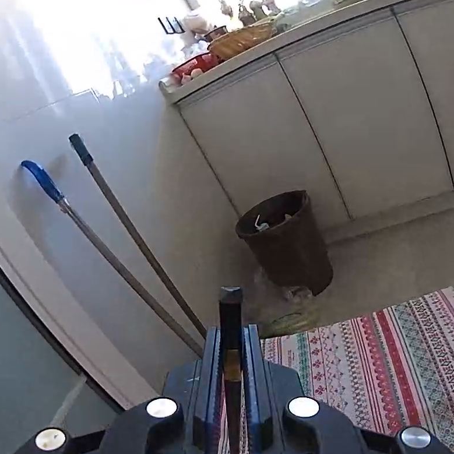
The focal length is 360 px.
Q: If I add a logo on one half, which half keeps it off the part of the cloth at (x=419, y=360), right or left?
A: left
Q: A person stands in front of the camera, facing it. Which of their hands, left or right, is farther from the cloth at (x=419, y=360)?
A: right
